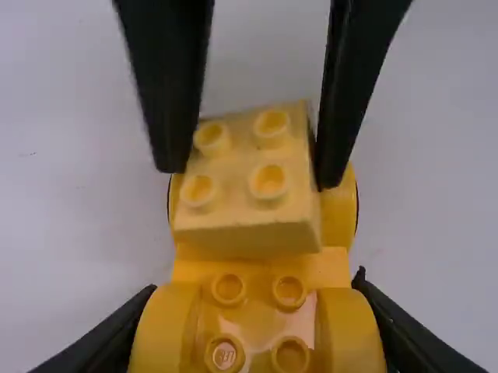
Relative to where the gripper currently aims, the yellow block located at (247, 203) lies 0.2cm left and 4.0cm up.
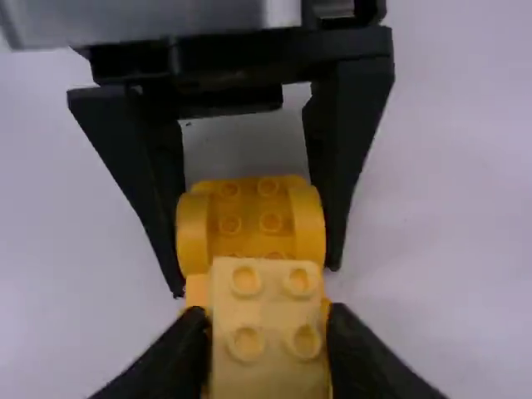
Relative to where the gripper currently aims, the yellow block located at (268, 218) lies 0.0cm left and 1.1cm up.
